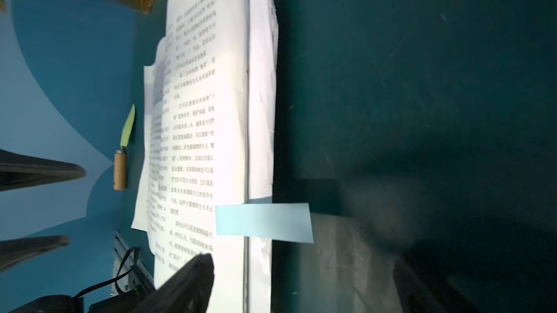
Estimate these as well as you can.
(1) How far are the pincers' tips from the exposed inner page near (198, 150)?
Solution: 12.1cm
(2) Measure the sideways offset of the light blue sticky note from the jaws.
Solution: left 1.6cm
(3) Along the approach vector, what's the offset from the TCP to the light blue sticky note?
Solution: 2.5cm
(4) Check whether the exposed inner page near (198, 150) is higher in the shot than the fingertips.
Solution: yes
